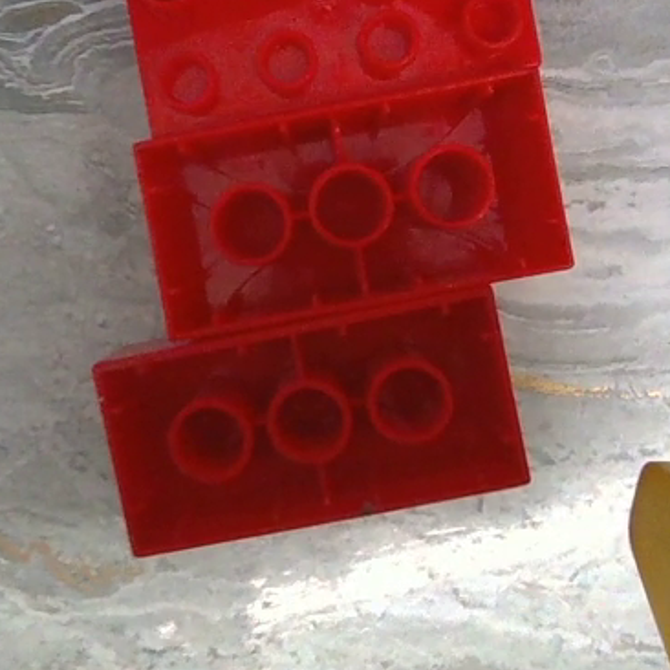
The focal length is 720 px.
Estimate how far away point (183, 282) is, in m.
0.113
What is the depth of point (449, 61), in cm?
11.3
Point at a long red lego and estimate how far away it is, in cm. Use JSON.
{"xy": [376, 410], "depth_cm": 11.2}
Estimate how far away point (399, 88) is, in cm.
11.3
